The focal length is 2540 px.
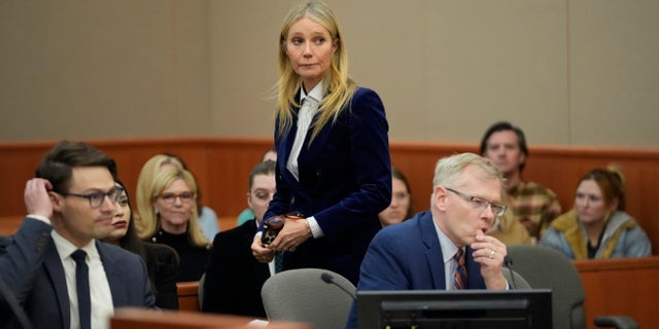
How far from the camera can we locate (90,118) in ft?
73.4

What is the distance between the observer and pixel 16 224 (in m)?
19.5

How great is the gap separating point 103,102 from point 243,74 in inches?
50.0

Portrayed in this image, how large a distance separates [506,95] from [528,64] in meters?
0.46

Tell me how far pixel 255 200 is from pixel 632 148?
3773 mm

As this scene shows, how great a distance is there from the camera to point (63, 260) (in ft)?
23.4

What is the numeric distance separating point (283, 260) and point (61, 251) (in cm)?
164

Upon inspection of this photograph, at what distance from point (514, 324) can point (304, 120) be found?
2.44 m

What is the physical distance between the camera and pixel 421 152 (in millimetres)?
18127

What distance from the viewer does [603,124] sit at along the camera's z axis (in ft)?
50.7

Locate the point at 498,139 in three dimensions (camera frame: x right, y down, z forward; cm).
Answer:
(101, -15, 1523)

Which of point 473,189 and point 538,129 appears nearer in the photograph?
point 473,189

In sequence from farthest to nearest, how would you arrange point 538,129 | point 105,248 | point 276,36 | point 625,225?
1. point 276,36
2. point 538,129
3. point 625,225
4. point 105,248

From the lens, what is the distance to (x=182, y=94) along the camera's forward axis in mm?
23247

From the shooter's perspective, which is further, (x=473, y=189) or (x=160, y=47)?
(x=160, y=47)

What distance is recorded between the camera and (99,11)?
876 inches

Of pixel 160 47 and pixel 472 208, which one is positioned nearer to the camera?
pixel 472 208

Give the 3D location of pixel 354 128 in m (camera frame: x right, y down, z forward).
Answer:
(0.08, -0.11, 7.99)

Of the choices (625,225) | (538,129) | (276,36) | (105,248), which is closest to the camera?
(105,248)

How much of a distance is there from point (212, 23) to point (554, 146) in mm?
7619

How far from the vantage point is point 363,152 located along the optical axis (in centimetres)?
800

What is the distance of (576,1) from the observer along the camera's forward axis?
617 inches

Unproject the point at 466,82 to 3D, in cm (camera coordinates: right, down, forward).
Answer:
(94, -56, 1742)
